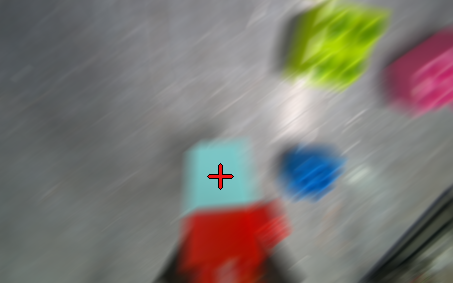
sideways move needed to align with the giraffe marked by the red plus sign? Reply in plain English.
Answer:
It comes to 0.1 inches left.
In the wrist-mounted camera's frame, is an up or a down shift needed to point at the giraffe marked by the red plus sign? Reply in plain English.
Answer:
Up, in the camera frame.
